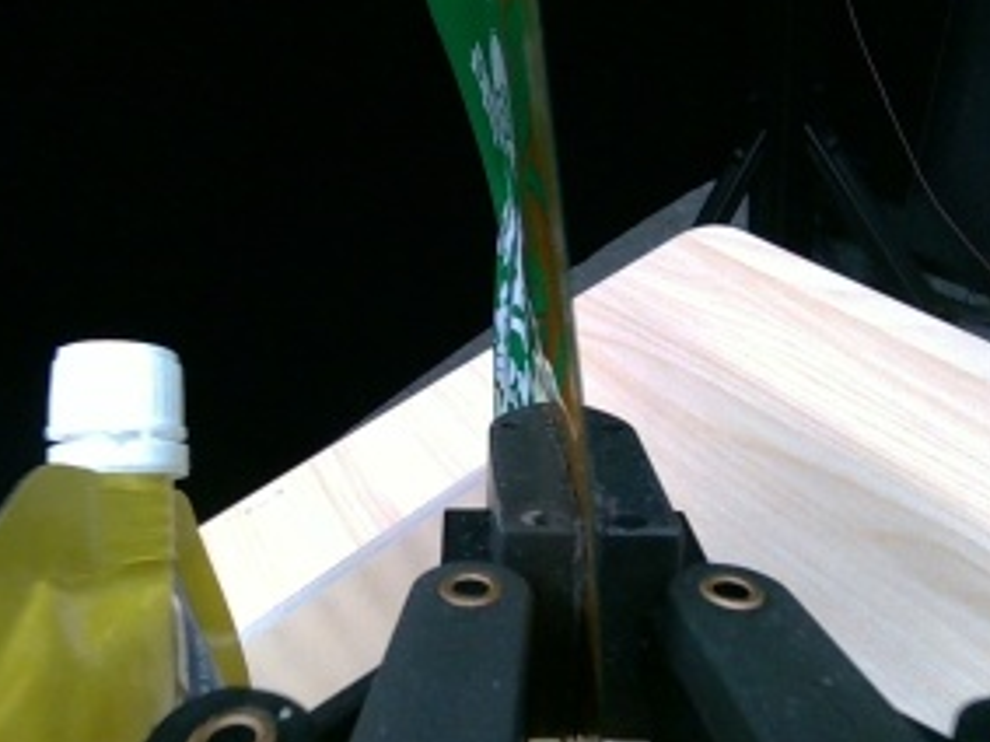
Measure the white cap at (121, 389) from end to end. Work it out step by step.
Real span ≈ 2.1 cm
Edges: (115, 470), (125, 340)
Apparent span = √((125 − 115)² + (470 − 340)²) = 130 px
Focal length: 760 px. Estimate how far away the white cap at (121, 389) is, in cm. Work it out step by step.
Distance from the camera = focal length × real span / apparent span = 760 × 2.1 / 130 = 12.3 cm
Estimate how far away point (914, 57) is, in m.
1.079
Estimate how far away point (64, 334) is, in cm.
78.6
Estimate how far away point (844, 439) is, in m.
0.318
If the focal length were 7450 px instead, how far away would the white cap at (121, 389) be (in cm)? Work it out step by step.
Distance from the camera = focal length × real span / apparent span = 7450 × 2.1 / 130 = 120.3 cm
